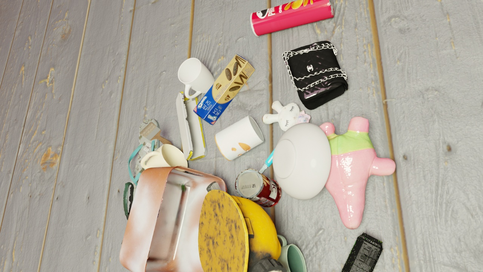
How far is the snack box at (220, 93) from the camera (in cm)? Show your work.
Edges: (246, 60), (202, 118)
True size ≈ 20.9 cm
Size in pixels = √((246 − 202)² + (118 − 60)²) = 73 px
Focal length ≈ 350 px
Depth = focal length × true size / size in pixels = 350 × 20.9 / 73 = 100.2 cm
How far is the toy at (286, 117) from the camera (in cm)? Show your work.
Edges: (262, 117), (310, 117)
True size ≈ 12.3 cm
Size in pixels = 310 − 262 = 48 px
Depth = focal length × true size / size in pixels = 350 × 12.3 / 48 = 89.7 cm
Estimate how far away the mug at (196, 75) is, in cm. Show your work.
Edges: (190, 57), (204, 93)
True size ≈ 11.4 cm
Size in pixels = √((204 − 190)² + (93 − 57)²) = 39 px
Depth = focal length × true size / size in pixels = 350 × 11.4 / 39 = 102.3 cm
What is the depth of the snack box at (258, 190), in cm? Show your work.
Edges: (236, 177), (280, 199)
True size ≈ 11.5 cm
Size in pixels = √((280 − 236)² + (199 − 177)²) = 49 px
Depth = focal length × true size / size in pixels = 350 × 11.5 / 49 = 82.1 cm
